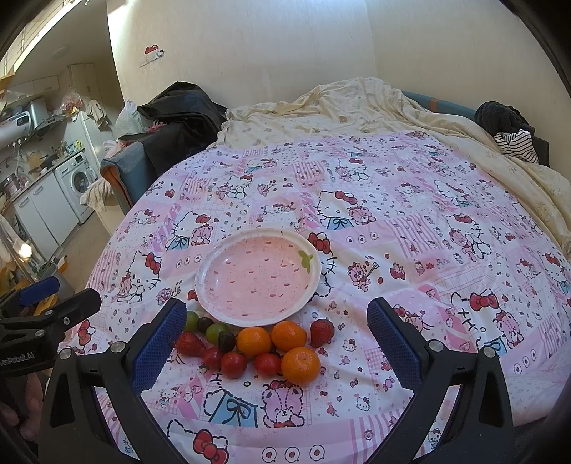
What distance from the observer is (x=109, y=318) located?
27.5 cm

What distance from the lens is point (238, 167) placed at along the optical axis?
0.70m

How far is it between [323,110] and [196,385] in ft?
4.72

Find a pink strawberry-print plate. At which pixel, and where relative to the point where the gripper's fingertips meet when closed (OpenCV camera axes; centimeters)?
(211,303), offset (-9.8, 6.2, 17.7)

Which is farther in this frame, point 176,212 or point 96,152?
point 96,152

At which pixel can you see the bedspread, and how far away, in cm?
[393,221], 37.2 cm

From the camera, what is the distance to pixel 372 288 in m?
0.29

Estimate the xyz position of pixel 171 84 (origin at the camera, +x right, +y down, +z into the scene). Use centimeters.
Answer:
(-77.1, -112.5, 119.5)

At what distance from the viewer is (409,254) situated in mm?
309

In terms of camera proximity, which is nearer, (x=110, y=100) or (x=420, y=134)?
(x=420, y=134)

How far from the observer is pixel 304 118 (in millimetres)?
1180

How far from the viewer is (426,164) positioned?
1.793 feet

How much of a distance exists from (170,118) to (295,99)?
905mm

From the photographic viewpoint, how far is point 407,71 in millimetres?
946

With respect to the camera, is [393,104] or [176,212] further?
[393,104]

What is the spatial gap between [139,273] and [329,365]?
1.223 feet

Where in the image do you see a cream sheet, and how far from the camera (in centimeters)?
(357, 107), 115.3 centimeters

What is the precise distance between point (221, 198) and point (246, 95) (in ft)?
4.13

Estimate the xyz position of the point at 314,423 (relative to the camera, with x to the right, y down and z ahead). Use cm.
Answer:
(3.7, 18.4, 15.7)

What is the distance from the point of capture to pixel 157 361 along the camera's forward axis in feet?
0.24
